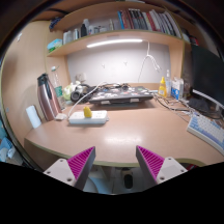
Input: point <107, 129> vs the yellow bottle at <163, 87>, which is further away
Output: The yellow bottle at <163, 87>, I'd say.
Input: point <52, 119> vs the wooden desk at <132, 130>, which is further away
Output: Point <52, 119>, I'd say.
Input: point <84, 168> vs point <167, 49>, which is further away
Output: Point <167, 49>, I'd say.
